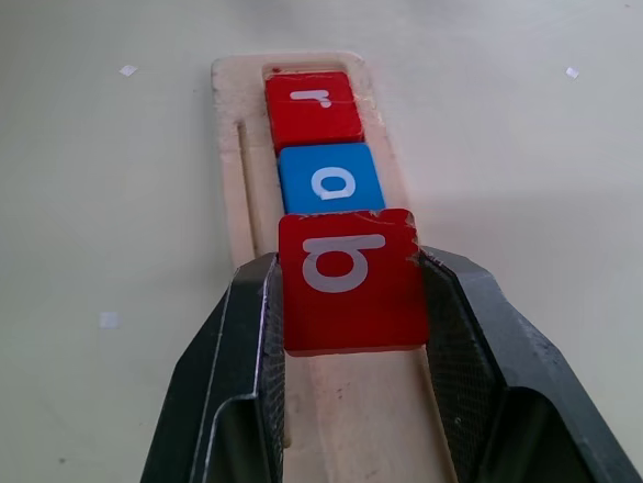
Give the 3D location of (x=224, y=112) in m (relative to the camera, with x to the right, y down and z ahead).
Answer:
(-0.035, -0.046, 0.155)

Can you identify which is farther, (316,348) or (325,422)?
(325,422)

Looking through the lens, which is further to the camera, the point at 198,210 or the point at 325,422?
the point at 198,210

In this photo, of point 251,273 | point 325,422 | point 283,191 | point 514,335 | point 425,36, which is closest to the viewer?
point 514,335

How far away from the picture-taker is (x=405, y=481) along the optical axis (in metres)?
0.111

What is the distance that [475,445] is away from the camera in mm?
65

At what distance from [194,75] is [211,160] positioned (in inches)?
1.62

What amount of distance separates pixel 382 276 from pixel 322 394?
0.138 feet

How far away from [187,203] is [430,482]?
0.353 ft

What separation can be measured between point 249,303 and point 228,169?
0.079m

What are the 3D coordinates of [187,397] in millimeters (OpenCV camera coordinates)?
(-19, 22, 59)

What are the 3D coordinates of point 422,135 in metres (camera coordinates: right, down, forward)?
(0.039, -0.041, 0.169)

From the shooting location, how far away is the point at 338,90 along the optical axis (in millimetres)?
157

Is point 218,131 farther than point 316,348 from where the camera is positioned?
Yes

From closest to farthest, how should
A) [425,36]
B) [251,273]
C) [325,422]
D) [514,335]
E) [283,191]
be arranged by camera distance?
[514,335] < [251,273] < [325,422] < [283,191] < [425,36]

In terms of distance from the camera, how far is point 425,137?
0.169 m

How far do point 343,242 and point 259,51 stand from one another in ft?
0.378

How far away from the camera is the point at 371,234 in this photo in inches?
3.86

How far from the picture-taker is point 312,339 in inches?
3.59

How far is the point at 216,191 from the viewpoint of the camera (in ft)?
0.471

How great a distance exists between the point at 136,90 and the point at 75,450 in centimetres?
12.1

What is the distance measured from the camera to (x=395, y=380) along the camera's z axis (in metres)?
0.122

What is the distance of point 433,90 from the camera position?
0.593 ft
